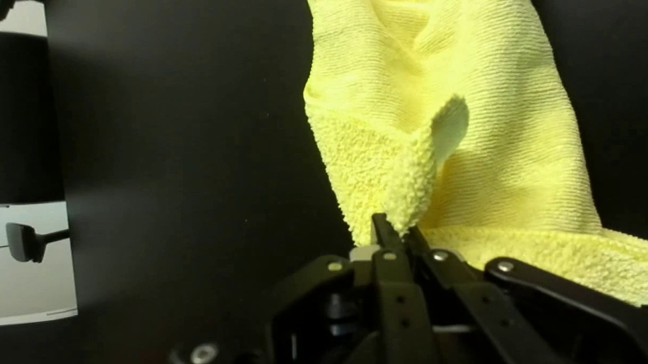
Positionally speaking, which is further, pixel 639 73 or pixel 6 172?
pixel 6 172

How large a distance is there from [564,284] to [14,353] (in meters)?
1.176

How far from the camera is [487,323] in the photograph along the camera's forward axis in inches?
3.50

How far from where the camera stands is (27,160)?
3.378ft

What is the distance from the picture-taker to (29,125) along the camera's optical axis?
1.016m

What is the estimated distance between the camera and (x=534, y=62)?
191mm

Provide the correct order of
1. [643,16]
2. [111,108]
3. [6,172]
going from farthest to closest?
[6,172]
[111,108]
[643,16]

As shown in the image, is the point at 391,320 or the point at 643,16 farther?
the point at 643,16

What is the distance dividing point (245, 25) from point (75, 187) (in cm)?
65.6

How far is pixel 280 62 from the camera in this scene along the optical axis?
0.346 meters

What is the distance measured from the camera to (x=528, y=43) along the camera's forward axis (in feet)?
0.623

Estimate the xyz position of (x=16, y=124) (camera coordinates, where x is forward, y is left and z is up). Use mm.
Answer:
(1003, 787, 148)

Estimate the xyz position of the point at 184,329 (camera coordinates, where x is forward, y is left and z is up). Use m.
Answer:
(0.522, 0.186, -0.197)

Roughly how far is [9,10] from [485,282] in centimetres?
137.5

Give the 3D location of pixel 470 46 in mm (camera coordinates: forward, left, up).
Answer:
(197, -73, 67)

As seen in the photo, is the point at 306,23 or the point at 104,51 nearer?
the point at 306,23

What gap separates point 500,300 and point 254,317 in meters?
0.061

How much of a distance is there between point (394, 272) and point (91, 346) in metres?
0.952

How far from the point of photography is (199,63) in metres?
0.437

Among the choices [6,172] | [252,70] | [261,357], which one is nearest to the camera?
[261,357]

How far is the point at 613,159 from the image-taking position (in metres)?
0.185

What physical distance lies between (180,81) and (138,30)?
0.141m

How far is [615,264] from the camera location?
6.39 inches
